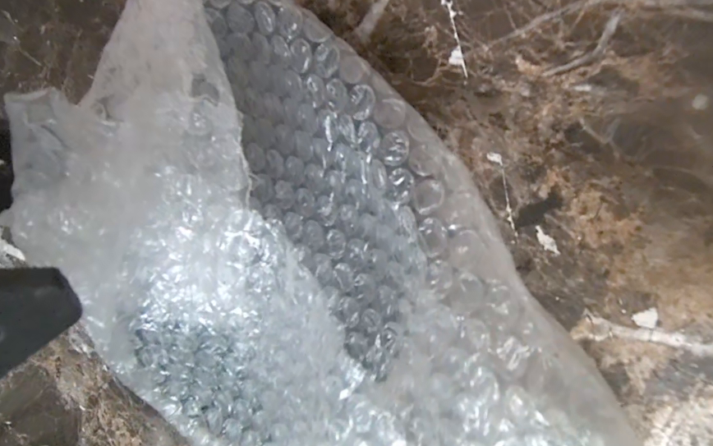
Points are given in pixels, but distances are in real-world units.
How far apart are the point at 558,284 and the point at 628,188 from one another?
3.5cm

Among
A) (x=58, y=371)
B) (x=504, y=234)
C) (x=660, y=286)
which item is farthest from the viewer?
(x=58, y=371)

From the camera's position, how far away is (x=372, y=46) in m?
0.188

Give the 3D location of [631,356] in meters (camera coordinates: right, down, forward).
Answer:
(0.080, 0.037, 0.148)

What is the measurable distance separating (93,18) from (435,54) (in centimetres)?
16.8

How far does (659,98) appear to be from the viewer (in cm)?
13.5

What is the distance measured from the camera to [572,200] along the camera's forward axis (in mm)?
153

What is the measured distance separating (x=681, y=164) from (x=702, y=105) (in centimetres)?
1.5

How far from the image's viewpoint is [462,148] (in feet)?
0.567

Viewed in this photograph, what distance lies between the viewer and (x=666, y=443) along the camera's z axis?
0.475 ft

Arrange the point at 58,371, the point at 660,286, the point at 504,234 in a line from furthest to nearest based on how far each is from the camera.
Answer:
the point at 58,371
the point at 504,234
the point at 660,286

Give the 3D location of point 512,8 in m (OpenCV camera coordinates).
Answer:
(0.047, -0.059, 0.157)

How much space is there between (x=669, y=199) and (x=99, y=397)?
0.282 metres

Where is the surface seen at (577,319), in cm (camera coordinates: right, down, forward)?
(6.7, 2.7, 15.7)

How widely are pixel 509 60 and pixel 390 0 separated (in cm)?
4.6

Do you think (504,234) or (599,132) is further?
(504,234)

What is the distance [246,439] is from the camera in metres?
0.218

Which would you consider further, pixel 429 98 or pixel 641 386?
pixel 429 98

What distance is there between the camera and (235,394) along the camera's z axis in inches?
8.37

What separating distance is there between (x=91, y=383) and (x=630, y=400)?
0.861 feet

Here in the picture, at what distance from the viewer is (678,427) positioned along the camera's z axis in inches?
5.60

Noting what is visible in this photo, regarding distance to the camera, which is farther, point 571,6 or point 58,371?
point 58,371

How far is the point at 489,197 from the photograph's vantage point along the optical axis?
16.9 cm
